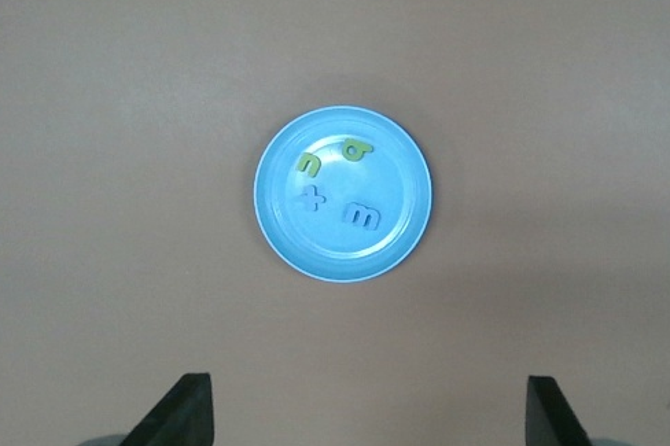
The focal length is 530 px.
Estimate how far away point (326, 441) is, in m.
0.658
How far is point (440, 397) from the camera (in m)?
0.658
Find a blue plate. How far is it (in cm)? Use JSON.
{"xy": [341, 179], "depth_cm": 61.8}
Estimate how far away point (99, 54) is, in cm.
59.4
